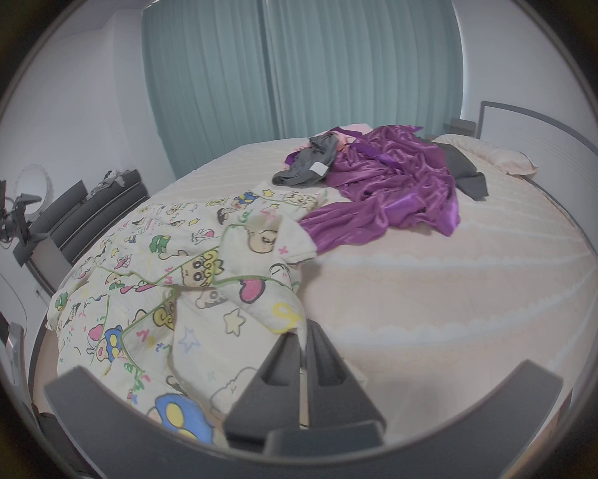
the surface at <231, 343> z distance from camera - 4.1 inches
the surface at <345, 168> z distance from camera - 10.7 inches
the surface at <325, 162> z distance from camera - 11.5 inches
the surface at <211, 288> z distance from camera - 5.7 inches
